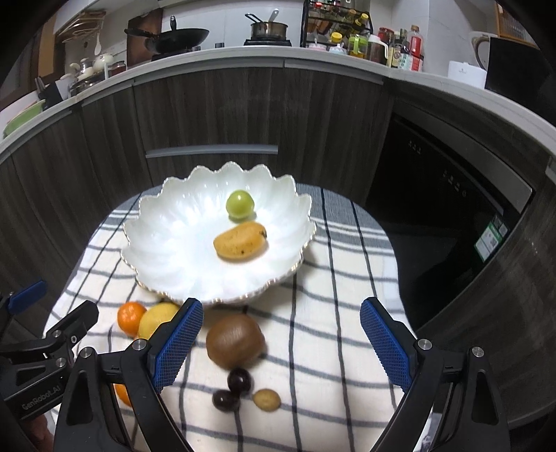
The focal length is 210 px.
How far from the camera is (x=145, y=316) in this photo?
7.46 inches

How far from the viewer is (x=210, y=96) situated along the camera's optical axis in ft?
2.007

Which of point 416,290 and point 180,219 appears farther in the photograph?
point 416,290

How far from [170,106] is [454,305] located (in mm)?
1071

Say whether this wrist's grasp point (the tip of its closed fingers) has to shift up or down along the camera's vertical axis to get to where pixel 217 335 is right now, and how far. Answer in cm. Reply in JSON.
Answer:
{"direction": "down", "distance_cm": 5.9}

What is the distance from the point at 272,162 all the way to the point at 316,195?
0.437 meters

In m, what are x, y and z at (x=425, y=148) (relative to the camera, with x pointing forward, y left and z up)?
(0.450, -0.392, 0.248)

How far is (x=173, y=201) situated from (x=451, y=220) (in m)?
0.584

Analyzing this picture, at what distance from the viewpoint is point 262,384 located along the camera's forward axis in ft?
0.634

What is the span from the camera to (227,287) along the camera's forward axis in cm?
27.0

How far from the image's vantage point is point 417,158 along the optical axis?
0.494 meters

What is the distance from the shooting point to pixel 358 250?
0.343 m

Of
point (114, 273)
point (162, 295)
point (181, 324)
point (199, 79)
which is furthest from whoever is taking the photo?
point (199, 79)

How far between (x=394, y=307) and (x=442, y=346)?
0.270 meters

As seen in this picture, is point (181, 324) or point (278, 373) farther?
point (278, 373)

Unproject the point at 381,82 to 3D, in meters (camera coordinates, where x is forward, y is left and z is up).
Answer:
(0.553, -0.357, 0.559)

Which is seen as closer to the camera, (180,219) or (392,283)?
(392,283)

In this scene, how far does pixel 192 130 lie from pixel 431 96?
2.685 feet

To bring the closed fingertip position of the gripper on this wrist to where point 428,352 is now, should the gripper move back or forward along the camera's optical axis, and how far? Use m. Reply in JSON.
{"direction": "back", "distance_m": 0.070}

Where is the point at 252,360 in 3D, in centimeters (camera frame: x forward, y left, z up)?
(21.4, 3.3, -13.7)

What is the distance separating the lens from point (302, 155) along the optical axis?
2.593ft

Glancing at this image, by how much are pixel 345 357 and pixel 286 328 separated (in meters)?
0.081

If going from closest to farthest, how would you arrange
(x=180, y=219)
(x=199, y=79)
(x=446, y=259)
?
(x=180, y=219) → (x=446, y=259) → (x=199, y=79)

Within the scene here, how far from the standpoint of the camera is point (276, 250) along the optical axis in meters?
0.316

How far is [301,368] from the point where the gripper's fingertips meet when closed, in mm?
136

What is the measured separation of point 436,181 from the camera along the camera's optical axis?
1.386ft

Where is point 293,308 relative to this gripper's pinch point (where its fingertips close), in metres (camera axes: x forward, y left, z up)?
(0.136, -0.014, -0.052)
